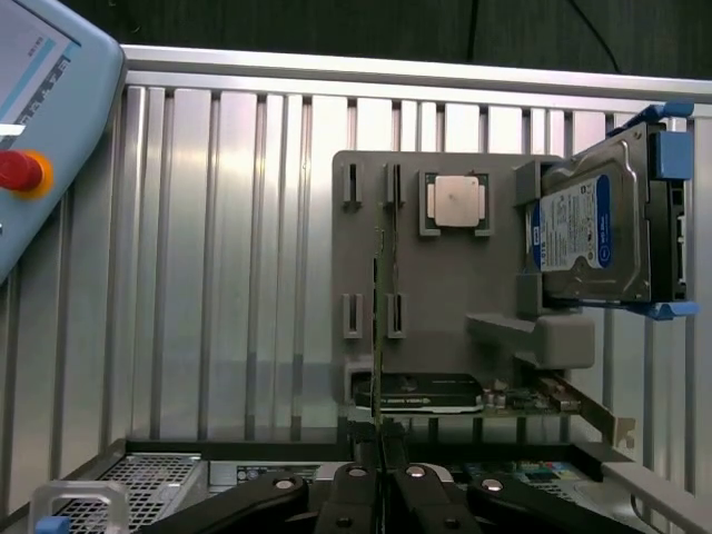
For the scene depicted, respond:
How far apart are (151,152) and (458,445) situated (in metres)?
0.363

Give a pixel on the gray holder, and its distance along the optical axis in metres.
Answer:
[445, 302], 0.379 metres

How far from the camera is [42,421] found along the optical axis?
358mm

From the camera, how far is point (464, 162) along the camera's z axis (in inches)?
15.20

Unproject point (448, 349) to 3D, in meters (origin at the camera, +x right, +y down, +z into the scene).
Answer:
(0.081, 0.067, 0.378)

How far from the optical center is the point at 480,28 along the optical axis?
1296mm

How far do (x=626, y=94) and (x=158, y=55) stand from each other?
0.428 meters

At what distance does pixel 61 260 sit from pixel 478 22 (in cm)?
133.8

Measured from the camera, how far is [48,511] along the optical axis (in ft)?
0.742

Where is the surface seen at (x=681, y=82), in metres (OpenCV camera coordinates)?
(0.309, -0.179, 0.410)

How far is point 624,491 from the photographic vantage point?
310mm

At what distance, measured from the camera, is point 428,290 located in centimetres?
37.9

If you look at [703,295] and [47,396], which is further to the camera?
[703,295]

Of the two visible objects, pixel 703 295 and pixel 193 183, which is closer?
pixel 193 183

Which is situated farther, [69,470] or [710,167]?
[710,167]

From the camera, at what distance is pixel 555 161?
350mm

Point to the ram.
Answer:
[378,335]

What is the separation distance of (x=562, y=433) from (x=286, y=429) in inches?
9.63

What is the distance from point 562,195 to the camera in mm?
323
